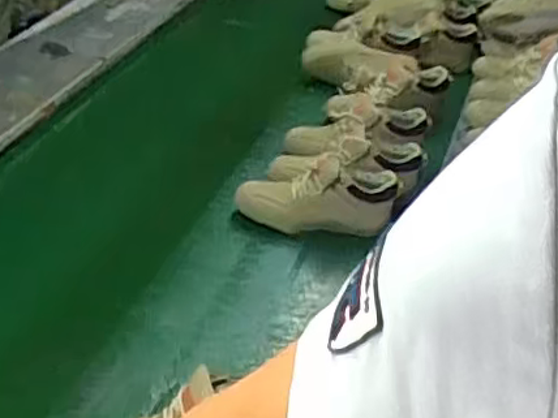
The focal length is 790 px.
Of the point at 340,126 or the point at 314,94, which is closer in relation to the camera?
the point at 340,126

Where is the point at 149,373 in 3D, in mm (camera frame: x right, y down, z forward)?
(-176, 223, 1081)

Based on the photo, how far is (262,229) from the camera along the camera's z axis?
1348 mm

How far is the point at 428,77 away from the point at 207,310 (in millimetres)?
735

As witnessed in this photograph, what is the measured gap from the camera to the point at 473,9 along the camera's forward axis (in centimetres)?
188.5

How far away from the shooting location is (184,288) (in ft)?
4.00

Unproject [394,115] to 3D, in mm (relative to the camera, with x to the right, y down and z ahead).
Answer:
(217, -177, 1470)

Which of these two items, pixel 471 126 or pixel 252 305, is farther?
pixel 471 126

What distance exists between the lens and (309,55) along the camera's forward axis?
1.76m

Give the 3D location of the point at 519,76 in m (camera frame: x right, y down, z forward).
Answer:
(0.503, -0.278, 1.622)

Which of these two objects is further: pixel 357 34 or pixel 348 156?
pixel 357 34

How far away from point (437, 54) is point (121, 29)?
2.381ft

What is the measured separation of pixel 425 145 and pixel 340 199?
0.26 metres

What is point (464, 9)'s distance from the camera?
1.89 meters

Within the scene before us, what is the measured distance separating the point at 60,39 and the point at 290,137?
621mm

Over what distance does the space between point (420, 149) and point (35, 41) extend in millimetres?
874

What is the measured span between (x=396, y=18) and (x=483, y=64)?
0.770 feet

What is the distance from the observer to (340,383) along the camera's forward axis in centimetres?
31.7

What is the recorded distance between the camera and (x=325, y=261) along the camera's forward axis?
4.249ft

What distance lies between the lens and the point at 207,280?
1243 mm

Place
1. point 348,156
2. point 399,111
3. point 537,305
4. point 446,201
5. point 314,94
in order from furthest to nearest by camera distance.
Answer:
point 314,94 → point 399,111 → point 348,156 → point 446,201 → point 537,305

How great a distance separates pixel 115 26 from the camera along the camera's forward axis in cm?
180.4

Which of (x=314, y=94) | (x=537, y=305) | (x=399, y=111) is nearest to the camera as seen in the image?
(x=537, y=305)
